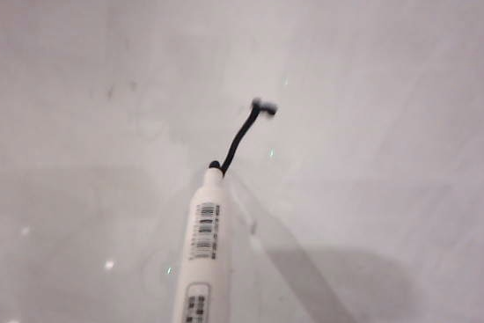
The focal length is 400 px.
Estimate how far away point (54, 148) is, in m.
0.201
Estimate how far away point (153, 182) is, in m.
0.182
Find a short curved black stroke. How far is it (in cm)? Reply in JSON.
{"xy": [238, 137], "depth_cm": 16.0}
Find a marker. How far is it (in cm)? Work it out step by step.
Position in the image: (199, 283)
Endpoints: (177, 287), (228, 293)
Apparent span = √((228 - 177)² + (293 - 287)²) = 51 px
Real span ≈ 1.4 cm
Depth = focal length · real span / apparent span = 400 · 1.4 / 51 = 11.0 cm
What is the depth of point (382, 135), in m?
0.139
